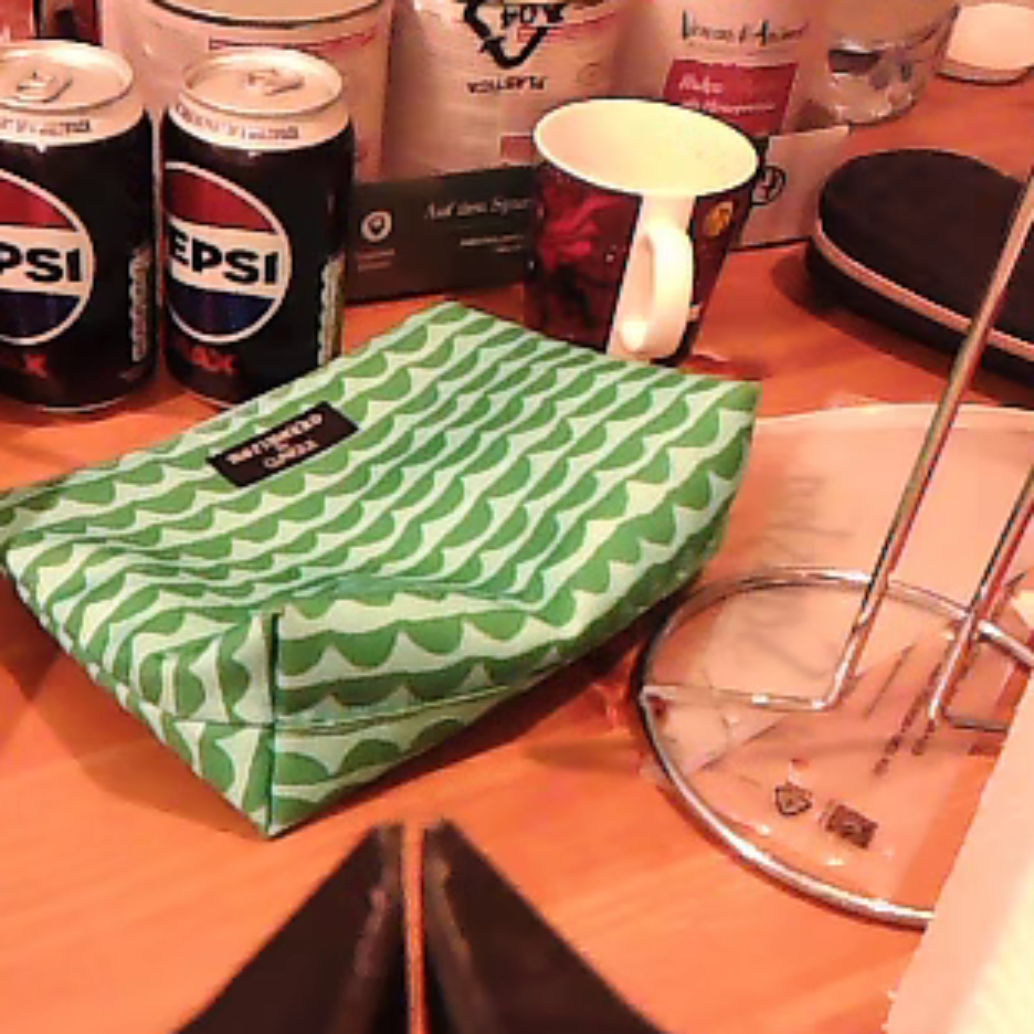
Q1. Is the green pouch small enough across to fit a 12cm opening? (Y/N)
A1. N

Q2. which one closer to camera, the mug or the green pouch? Answer in a sentence.
A2. Looking at the mug and the green pouch, what sits nearer the lens is the green pouch.

